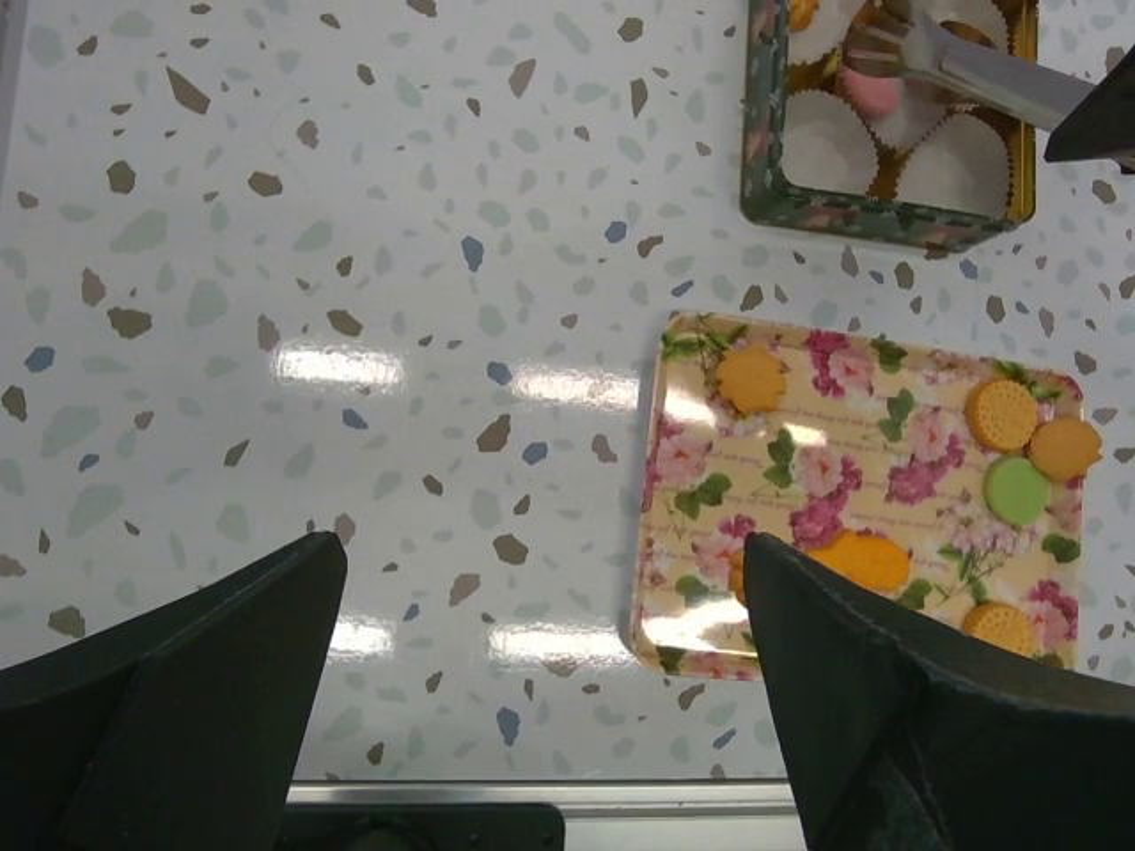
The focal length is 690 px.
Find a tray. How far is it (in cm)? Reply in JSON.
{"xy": [869, 447], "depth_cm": 43.7}
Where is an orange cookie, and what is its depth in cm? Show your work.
Position in the image: (1066, 444)
Edges: (1041, 471), (1088, 423)
Size in the image = √((1088 − 1041)² + (471 − 423)²) = 67 px
Actual size ≈ 4.2 cm
Distance = focal length × actual size / size in the image = 690 × 4.2 / 67 = 43.3 cm
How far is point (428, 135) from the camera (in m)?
0.410
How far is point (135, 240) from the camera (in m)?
0.378
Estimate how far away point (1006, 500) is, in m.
0.443
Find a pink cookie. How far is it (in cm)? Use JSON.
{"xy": [873, 96], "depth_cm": 43.5}
